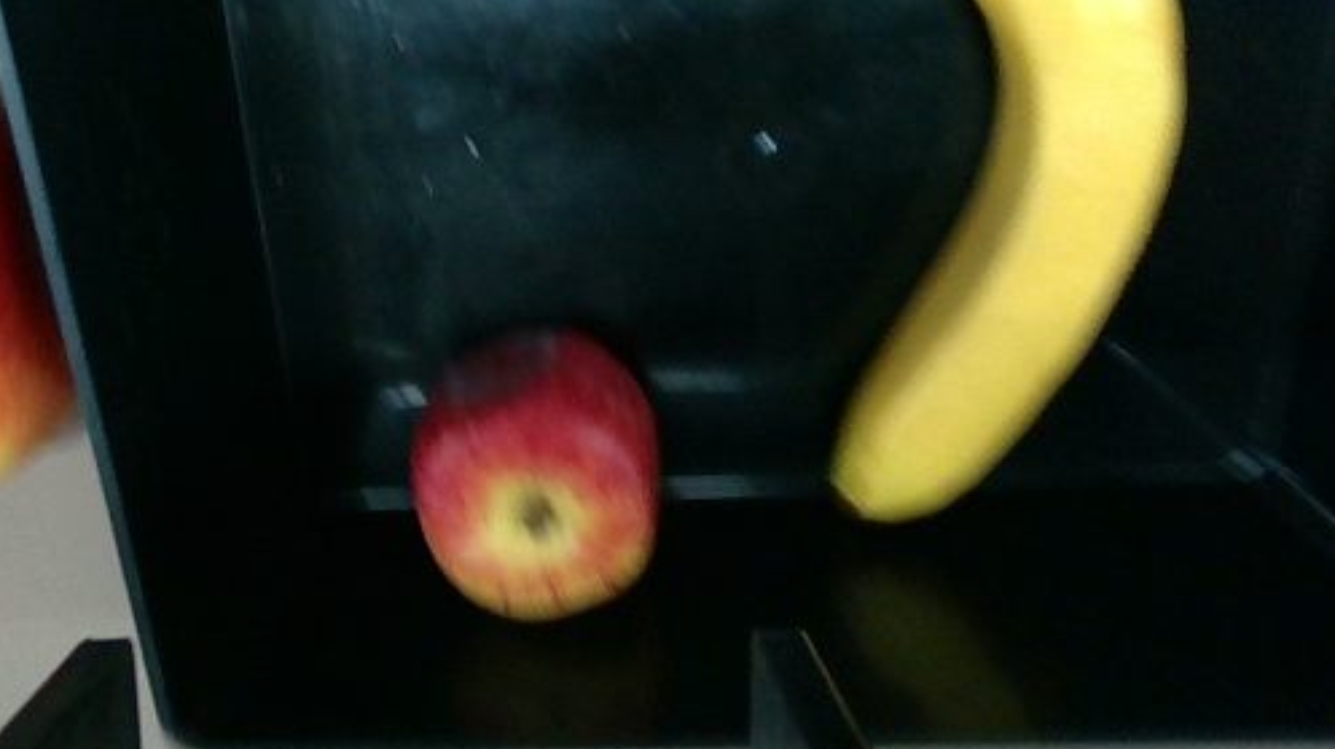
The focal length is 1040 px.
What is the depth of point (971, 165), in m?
0.292
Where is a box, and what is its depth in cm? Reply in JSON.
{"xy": [444, 4], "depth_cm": 28.5}
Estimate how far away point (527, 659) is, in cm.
27.3
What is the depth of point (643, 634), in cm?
27.8
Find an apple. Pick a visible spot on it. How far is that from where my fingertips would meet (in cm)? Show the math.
Where the fingertips would meet: pixel (450, 657), depth ≈ 16.4 cm
Apple: pixel (535, 441), depth ≈ 26.1 cm
Forward = object depth − fingertip depth = 26.1 − 16.4 = 9.7 cm
Right of the fingertips ≈ 1.5 cm
Down from the fingertips ≈ -1.8 cm
Total distance = √(forward² + right² + down²) = √(9.7² + 1.5² + (-1.8)²) = 10.0 cm
